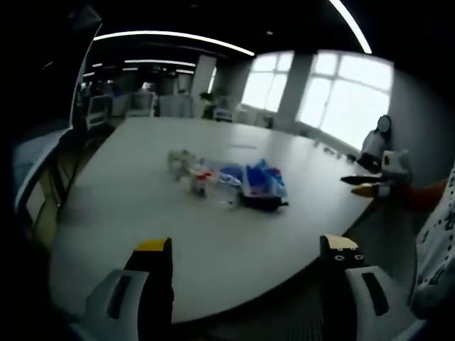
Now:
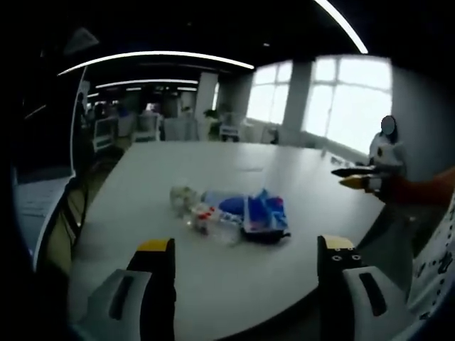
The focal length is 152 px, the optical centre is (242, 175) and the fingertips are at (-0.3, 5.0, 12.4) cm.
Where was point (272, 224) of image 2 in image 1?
[271, 189]
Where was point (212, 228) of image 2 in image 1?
[211, 190]
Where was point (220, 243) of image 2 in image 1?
[218, 206]
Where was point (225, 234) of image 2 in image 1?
[223, 197]
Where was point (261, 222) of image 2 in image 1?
[260, 187]
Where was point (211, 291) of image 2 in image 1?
[209, 256]
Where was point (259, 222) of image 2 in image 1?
[259, 187]
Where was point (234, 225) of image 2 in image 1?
[233, 188]
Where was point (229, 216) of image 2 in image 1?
[229, 178]
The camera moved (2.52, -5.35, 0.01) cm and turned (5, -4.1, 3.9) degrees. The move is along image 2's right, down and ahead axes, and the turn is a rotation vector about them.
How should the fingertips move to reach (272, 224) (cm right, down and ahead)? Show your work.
In image 1: (271, 189)
Lens distortion: too large to triangulate
Estimated depth ≈ 31.5 cm
Right of the camera ≈ 6.6 cm
Down from the camera ≈ 10.9 cm
From the fingertips = (right, down, depth) − fingertips = (6.6, 10.9, 31.5) − (-0.3, 5.0, 12.4) = (6.9, 5.9, 19.1) cm
Between the fingers? no
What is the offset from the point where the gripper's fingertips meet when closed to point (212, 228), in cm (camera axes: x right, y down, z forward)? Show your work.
In image 1: (211, 190)
Lens distortion: too large to triangulate
Estimated depth ≈ 31.1 cm
Right of the camera ≈ -6.3 cm
Down from the camera ≈ 11.6 cm
From the fingertips = (right, down, depth) − fingertips = (-6.3, 11.6, 31.1) − (-0.3, 5.0, 12.4) = (-6.0, 6.6, 18.7) cm
Between the fingers? no
